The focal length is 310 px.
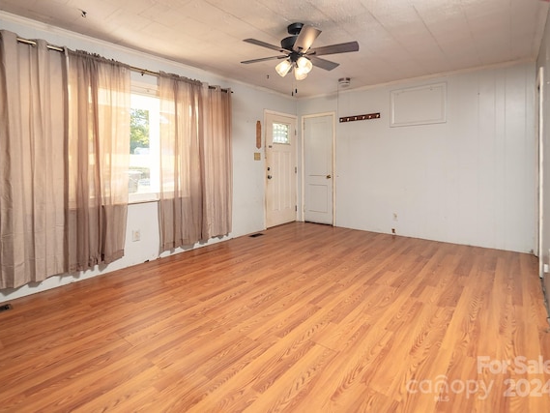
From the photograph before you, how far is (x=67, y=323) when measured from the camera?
7.89 feet

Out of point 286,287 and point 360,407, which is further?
point 286,287

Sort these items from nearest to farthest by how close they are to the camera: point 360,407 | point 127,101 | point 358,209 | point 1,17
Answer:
1. point 360,407
2. point 1,17
3. point 127,101
4. point 358,209

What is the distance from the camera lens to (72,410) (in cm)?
153

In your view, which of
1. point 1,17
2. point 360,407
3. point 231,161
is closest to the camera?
point 360,407

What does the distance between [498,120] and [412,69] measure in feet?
4.55

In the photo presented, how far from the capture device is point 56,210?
300cm

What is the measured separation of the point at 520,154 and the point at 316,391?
172 inches

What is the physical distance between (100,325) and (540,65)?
5.09m

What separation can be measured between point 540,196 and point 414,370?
2.70 metres

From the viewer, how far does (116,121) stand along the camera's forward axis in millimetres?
3440

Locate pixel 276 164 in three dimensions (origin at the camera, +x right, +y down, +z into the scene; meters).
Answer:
(0.03, -0.82, 6.03)

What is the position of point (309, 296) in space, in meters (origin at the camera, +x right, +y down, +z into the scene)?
(0.33, 0.85, 2.89)

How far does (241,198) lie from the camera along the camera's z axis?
208 inches

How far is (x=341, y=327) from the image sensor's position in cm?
234

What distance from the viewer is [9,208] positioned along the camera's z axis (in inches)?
106

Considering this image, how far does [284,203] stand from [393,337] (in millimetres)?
4282

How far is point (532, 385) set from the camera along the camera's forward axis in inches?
67.5

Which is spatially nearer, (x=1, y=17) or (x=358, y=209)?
(x=1, y=17)

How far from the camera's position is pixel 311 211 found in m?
6.51

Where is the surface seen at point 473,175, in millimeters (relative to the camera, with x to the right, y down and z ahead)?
(2933, -459, 4605)

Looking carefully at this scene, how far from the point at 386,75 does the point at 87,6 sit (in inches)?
160

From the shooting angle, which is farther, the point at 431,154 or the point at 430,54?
the point at 431,154
